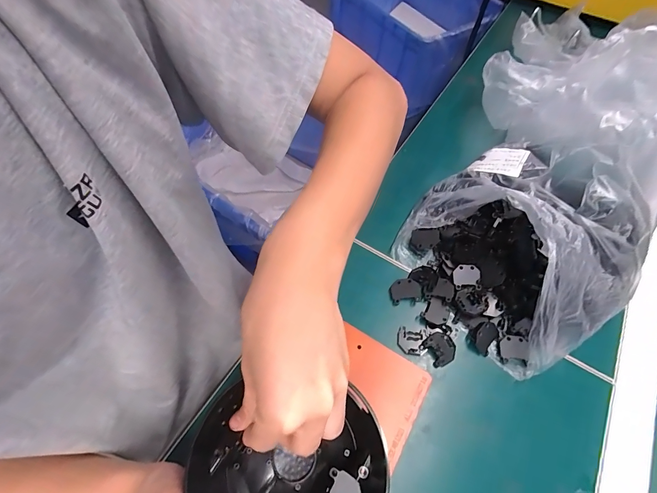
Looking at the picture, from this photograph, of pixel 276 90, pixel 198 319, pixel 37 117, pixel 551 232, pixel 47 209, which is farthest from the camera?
pixel 198 319

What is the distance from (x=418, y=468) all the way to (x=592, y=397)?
0.200 meters

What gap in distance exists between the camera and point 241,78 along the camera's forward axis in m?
0.225

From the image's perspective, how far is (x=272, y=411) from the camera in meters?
0.178

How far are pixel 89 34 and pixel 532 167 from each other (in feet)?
1.477

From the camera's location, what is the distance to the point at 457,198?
395 millimetres

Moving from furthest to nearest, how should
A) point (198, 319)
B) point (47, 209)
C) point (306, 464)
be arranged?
point (198, 319) > point (306, 464) > point (47, 209)

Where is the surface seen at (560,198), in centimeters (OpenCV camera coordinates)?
(27.3, -5.7, 37.9)

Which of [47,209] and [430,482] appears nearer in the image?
[47,209]

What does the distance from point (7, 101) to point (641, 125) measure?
52.5 centimetres

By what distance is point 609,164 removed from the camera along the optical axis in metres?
0.368

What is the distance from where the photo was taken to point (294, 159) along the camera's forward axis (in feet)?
3.334

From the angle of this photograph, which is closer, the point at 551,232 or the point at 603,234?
the point at 551,232

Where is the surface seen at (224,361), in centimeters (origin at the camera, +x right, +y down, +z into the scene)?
(-13.3, 14.6, 41.1)

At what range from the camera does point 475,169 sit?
0.433 m

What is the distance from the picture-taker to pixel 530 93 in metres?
0.472

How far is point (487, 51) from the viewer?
1.993 feet

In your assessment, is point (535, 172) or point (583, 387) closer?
point (583, 387)

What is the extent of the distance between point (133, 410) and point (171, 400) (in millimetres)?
34

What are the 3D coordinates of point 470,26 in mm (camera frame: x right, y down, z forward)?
(419, -650, 953)

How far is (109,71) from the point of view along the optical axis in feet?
0.593

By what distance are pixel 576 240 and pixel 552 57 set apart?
0.422 m

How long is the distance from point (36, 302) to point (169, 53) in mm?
173
